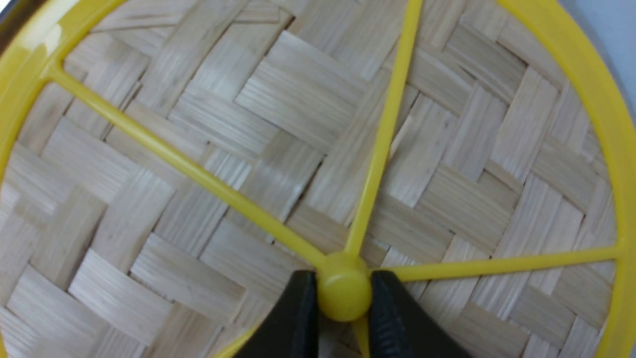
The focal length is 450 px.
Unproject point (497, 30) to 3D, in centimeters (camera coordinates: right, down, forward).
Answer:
(5.0, -4.6, 13.3)

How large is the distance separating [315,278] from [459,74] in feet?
0.236

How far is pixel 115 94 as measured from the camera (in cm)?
12.2

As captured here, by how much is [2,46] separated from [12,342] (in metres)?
0.077

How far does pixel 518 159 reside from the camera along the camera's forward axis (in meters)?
0.131

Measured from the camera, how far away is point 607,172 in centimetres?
13.4

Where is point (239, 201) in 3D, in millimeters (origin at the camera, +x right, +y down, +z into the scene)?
(-23, 4, 120)

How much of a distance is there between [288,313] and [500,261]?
2.60 inches

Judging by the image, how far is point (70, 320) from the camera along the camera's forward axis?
4.59 inches

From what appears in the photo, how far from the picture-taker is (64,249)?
119 mm

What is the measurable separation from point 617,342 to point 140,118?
0.493ft

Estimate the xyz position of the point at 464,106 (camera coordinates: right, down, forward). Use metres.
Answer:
(0.040, -0.023, 0.131)

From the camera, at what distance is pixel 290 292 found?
0.101 meters

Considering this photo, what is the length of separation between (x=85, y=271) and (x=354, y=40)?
9.6 cm

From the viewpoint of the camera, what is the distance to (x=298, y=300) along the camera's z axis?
0.097 metres

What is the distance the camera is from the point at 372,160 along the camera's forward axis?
0.404 feet

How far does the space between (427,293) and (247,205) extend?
5.5 cm

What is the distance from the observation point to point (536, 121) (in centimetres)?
13.3
